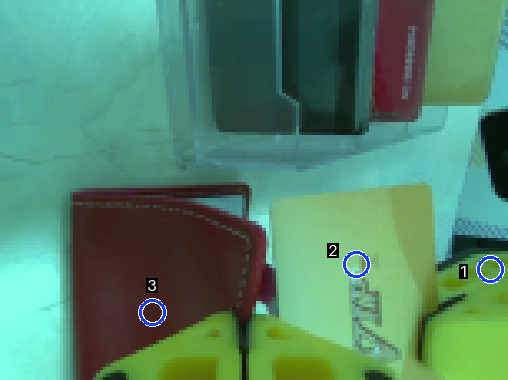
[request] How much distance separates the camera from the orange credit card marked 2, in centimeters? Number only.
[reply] 9.9
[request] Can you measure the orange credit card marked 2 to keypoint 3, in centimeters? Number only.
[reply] 6.6
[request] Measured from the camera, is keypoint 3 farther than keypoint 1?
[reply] no
